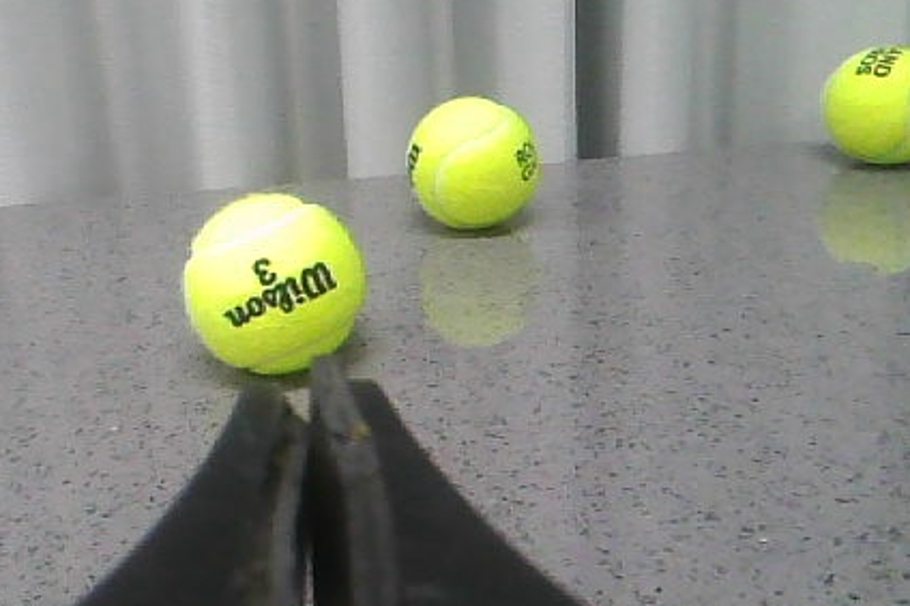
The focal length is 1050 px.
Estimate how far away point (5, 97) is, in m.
0.655
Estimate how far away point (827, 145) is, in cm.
65.3
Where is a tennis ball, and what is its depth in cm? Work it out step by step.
Pixel: (275, 269)
Opposite edges: (183, 283), (363, 283)
Apparent span = 363 − 183 = 180 px
Physical span ≈ 6.7 cm
Depth = focal length × physical span / apparent span = 1050 × 6.7 / 180 = 39.1 cm
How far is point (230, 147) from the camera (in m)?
0.664
